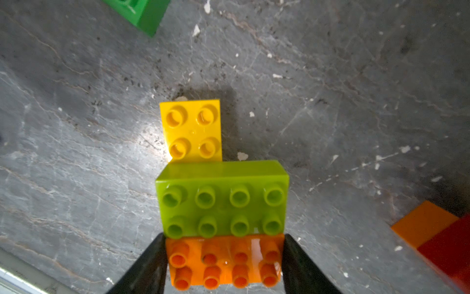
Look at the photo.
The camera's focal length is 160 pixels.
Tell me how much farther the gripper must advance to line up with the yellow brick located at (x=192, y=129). 2.1 cm
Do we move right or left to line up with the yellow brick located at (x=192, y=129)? left
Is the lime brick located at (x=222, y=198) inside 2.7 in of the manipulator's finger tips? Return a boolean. true
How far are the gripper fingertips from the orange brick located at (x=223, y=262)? 1.0 cm
